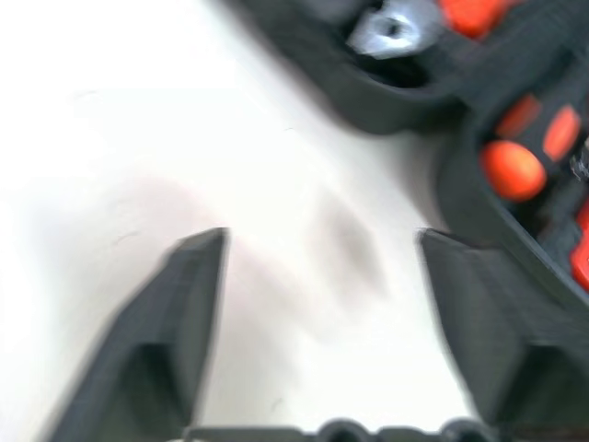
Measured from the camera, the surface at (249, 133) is 13.3 cm away.
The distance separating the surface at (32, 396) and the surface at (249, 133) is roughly 10.1 cm.
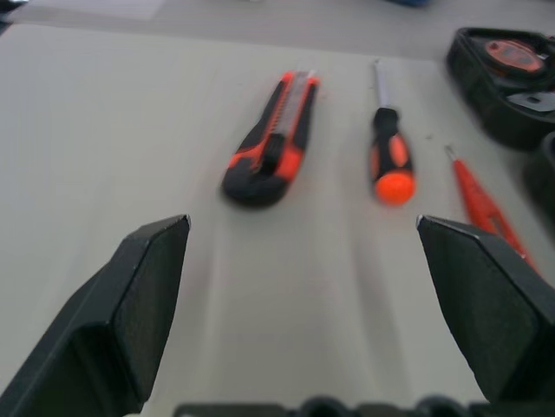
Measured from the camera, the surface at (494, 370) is 6.8 cm away.
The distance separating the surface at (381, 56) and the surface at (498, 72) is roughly 9.5 cm.
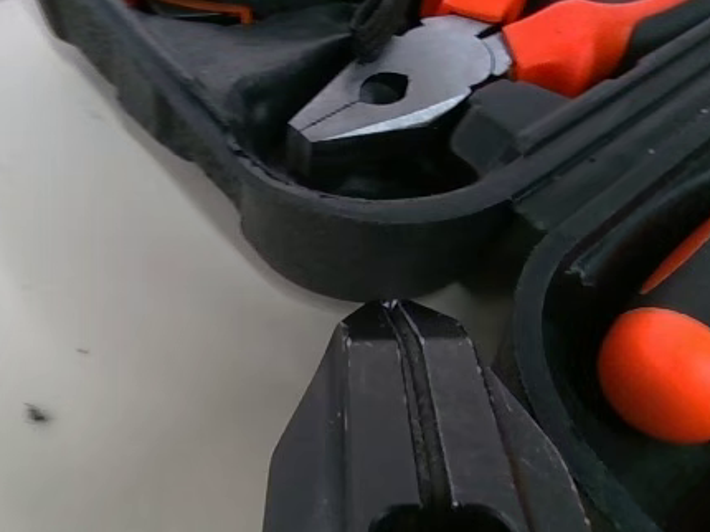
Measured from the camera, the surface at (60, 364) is 10.4 cm away.
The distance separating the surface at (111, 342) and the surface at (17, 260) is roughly 2.6 cm.
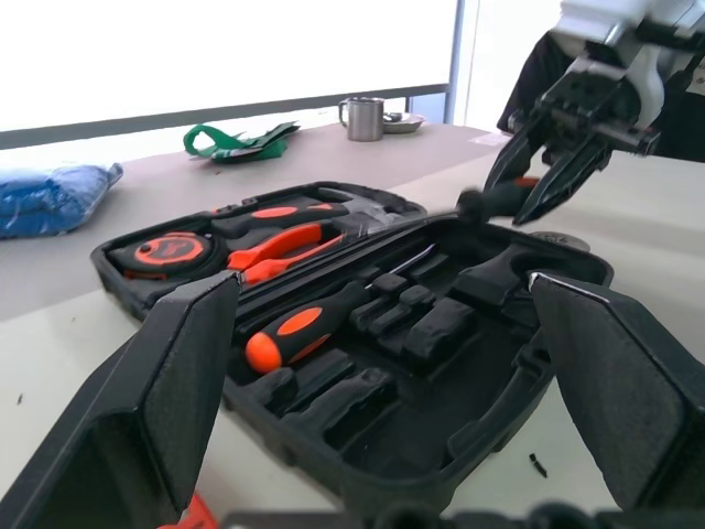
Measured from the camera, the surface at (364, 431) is 18.6 cm away.
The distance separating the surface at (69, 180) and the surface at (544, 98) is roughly 41.7 cm.
